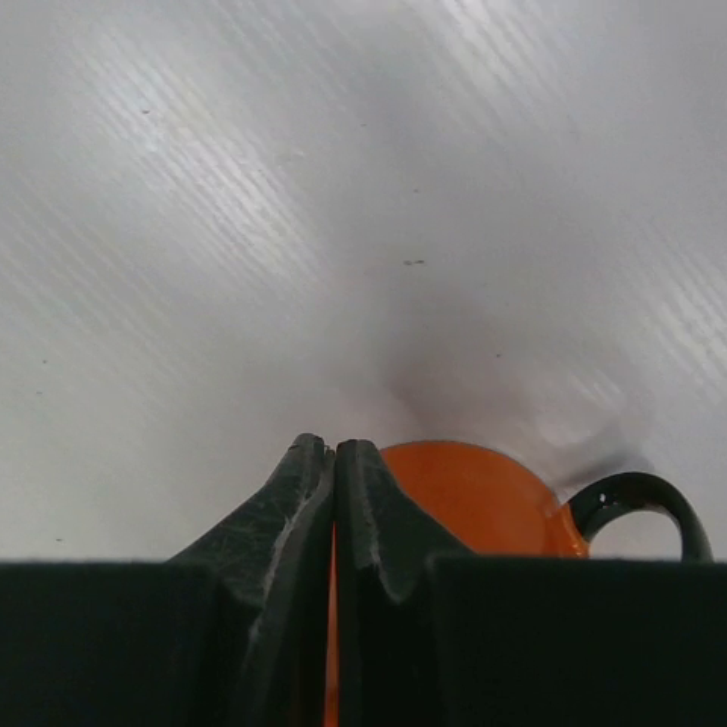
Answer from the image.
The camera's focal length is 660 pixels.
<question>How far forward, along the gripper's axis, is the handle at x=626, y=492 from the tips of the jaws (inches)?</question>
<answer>0.5 in</answer>
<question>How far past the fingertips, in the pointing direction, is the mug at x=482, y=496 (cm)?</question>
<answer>1.1 cm</answer>
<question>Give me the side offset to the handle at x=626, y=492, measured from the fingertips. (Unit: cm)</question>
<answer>right by 8.7 cm</answer>
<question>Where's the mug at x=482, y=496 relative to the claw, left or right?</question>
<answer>right</answer>
